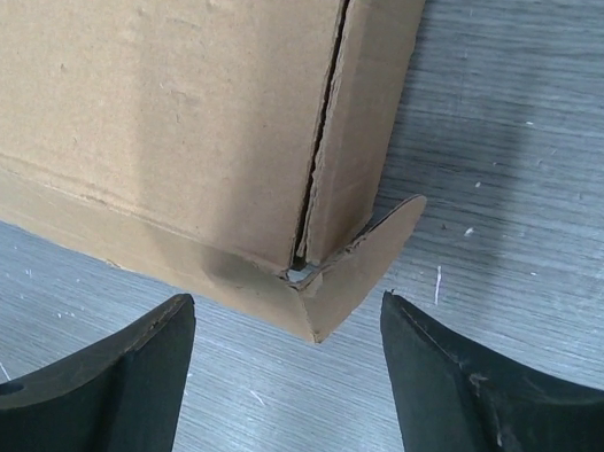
Input: Which one is closer to the lens, the box at column 160, row 104 or the surface at column 38, row 102, in this image?
(a) the box at column 160, row 104
(b) the surface at column 38, row 102
Output: (a) the box at column 160, row 104
Input: what is distance of the surface at column 265, row 93 to the camera
(a) 223 mm
(b) 53 mm
(c) 108 mm
Output: (c) 108 mm
Input: Where along the depth axis is the surface at column 457, row 207, counting from the camera?
(a) 544 mm
(b) 92 mm
(c) 301 mm
(d) 166 mm
Output: (d) 166 mm
Input: What's the depth of the surface at column 139, row 330 in this frame?
(a) 217 mm
(b) 106 mm
Output: (b) 106 mm
